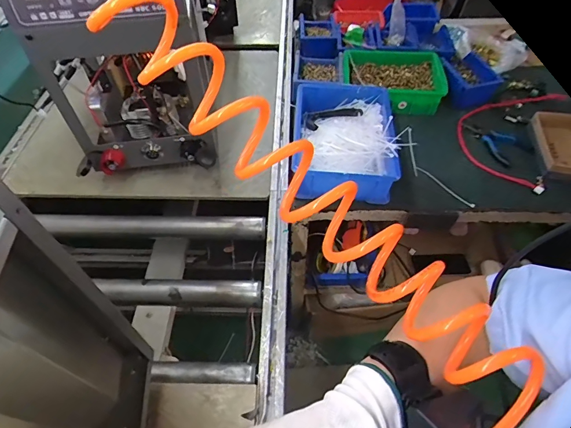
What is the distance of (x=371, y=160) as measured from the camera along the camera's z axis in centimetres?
73.4

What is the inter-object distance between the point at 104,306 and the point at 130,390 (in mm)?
197

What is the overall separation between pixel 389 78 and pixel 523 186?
16.17 inches

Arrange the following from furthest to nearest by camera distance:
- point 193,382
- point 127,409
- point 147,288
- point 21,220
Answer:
1. point 147,288
2. point 193,382
3. point 127,409
4. point 21,220

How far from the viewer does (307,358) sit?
130.8cm

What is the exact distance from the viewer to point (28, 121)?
0.93 meters

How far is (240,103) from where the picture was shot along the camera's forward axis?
0.28 m

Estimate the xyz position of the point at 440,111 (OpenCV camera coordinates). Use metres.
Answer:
(0.369, -0.244, 0.881)

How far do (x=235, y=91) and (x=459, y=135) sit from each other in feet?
1.96

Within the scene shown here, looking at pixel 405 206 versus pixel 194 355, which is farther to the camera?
pixel 194 355

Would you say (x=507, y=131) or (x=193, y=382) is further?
(x=507, y=131)

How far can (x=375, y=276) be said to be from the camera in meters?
0.29

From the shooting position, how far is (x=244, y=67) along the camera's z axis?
1.10 meters

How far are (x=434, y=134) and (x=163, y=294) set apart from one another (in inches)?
26.20

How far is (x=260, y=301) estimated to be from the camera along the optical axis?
2.228 feet

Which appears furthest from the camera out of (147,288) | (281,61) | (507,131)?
(281,61)

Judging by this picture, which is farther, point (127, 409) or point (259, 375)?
point (259, 375)

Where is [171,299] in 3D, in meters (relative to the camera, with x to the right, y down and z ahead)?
(-0.208, 0.157, 0.677)

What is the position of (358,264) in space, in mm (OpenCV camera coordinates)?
(200, 139, 1022)

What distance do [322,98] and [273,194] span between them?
0.881 feet

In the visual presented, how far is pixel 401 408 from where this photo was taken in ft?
0.92

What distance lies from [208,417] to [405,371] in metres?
0.37

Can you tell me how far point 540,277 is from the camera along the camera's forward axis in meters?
0.31
